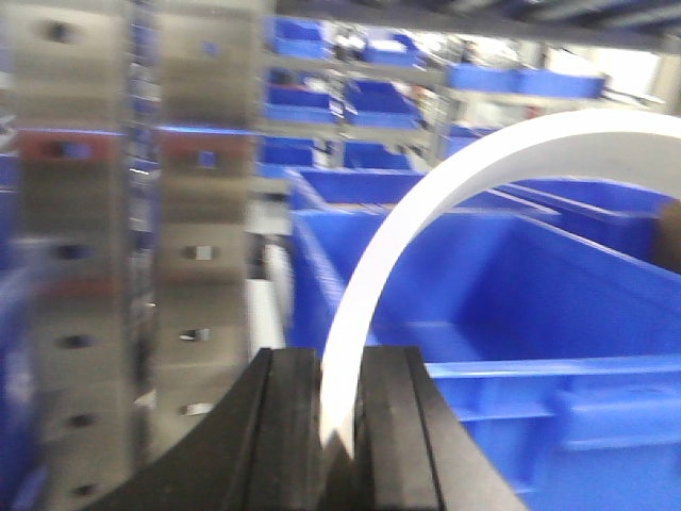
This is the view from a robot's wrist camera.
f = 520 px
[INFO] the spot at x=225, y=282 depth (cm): 29
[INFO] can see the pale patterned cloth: 0
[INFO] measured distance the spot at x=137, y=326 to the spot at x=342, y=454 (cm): 22
